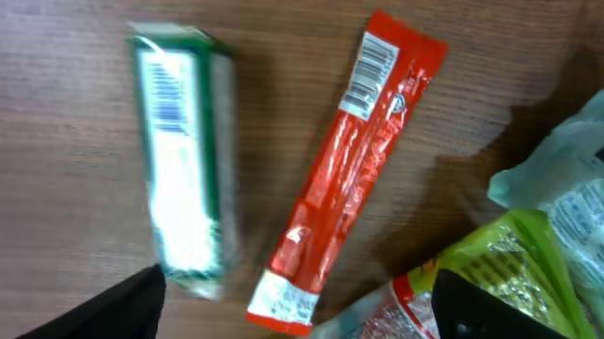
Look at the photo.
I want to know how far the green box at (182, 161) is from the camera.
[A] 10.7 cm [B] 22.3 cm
A
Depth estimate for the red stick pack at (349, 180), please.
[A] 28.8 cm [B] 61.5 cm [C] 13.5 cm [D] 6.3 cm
C
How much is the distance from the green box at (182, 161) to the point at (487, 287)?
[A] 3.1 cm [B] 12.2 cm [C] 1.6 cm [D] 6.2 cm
B
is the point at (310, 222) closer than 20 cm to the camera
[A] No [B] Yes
B
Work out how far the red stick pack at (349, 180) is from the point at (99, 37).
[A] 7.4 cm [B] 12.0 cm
B
